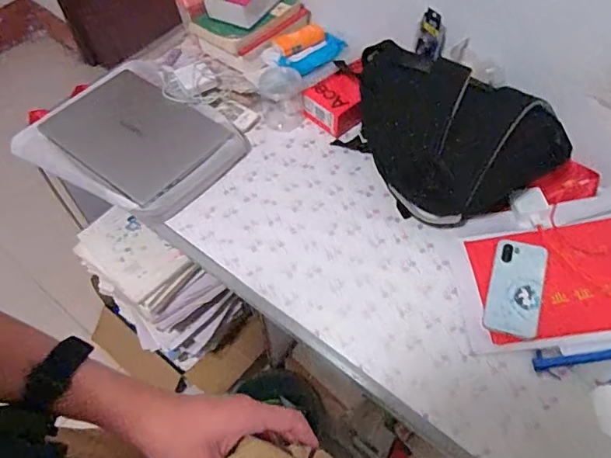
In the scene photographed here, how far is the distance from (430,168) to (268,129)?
385 millimetres

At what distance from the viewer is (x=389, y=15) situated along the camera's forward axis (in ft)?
3.685

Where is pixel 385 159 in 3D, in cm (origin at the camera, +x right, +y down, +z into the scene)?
(15.1, -13.2, 93.9)

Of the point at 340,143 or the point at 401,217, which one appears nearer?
the point at 401,217

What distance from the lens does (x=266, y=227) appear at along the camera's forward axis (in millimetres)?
926

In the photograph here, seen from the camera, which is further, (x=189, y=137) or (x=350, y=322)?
(x=189, y=137)

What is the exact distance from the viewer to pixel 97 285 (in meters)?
1.413

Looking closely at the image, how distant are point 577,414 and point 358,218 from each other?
1.538ft

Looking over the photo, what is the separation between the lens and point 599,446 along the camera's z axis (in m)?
0.697

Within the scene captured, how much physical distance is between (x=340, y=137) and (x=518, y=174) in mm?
366

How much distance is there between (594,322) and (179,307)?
0.870 metres

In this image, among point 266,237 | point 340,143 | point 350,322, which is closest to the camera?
point 350,322

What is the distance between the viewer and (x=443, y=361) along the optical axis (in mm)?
786

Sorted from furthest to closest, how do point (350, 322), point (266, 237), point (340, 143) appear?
point (340, 143), point (266, 237), point (350, 322)

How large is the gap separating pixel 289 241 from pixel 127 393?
1.782 ft

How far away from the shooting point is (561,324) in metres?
0.779

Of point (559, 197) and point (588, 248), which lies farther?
point (559, 197)

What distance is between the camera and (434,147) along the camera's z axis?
87.3 cm

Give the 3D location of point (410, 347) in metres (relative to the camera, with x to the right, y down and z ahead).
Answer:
(0.168, 0.191, 0.799)

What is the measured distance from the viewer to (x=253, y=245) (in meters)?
0.896

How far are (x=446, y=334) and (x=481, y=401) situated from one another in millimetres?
111

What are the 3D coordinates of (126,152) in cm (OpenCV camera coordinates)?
(-38.6, -16.5, 107.0)

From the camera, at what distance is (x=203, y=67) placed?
3.615 ft
